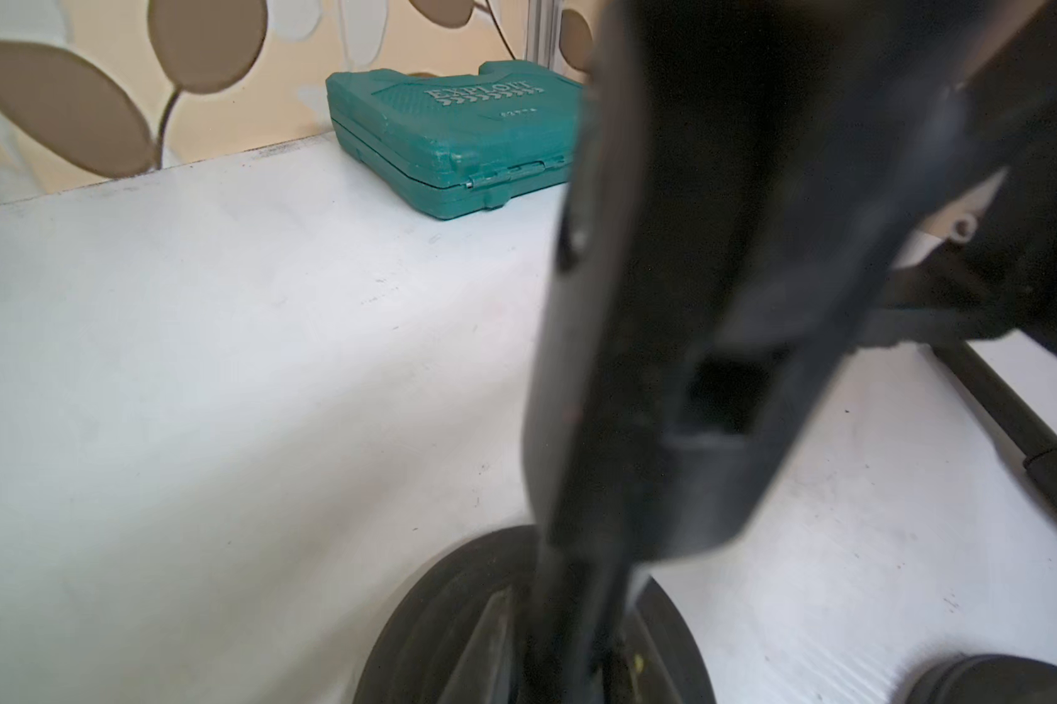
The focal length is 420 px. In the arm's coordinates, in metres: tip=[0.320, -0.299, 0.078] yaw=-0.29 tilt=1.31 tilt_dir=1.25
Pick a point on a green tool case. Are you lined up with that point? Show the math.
Green tool case: pixel (468, 143)
Where the gripper would land if lowered vertically: (539, 695)
Gap right in the picture ≈ -0.068 m
Gap up in the picture ≈ 0.304 m
Picture right, in the arm's axes = (cos(yaw), sin(yaw)) = (cos(-0.29), sin(-0.29)) = (0.958, -0.286)
Picture up, in the arm's axes = (-sin(yaw), cos(yaw)) = (0.286, 0.958)
Move = gap right · picture right + gap up · picture up = -0.068 · (0.958, -0.286) + 0.304 · (0.286, 0.958) = (0.022, 0.311) m
Goal = tip + move = (0.320, -0.299) + (0.022, 0.311) = (0.342, 0.012) m
Distance to move = √(0.022² + 0.311²) = 0.312 m
Lined up (within 0.02 m)? 0.312 ≥ 0.02, so no
